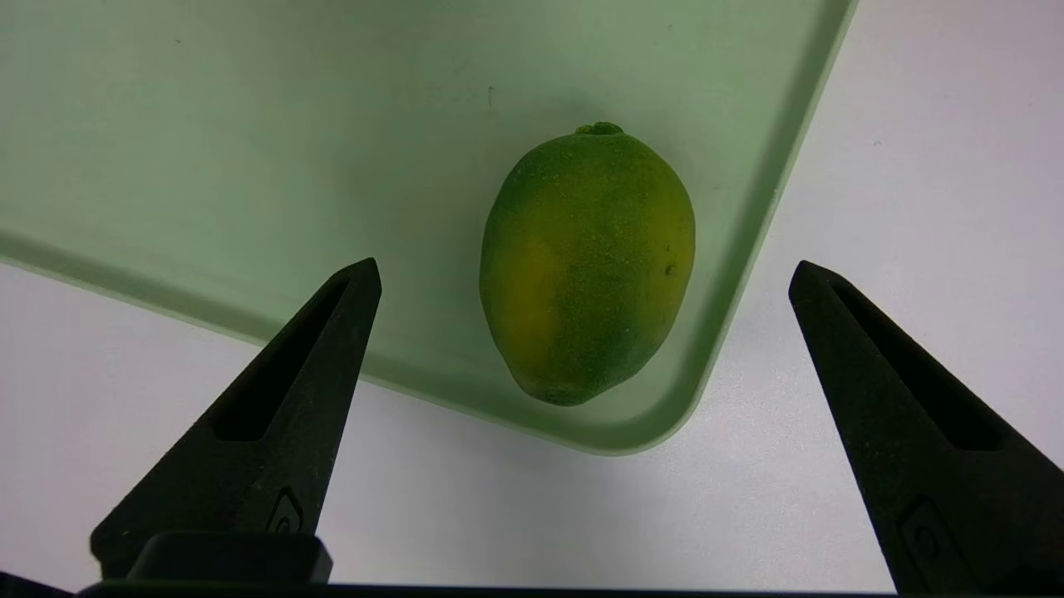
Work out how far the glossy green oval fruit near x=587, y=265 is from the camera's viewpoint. Depth: 13.9 cm.
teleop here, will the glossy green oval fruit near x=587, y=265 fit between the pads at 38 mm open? no
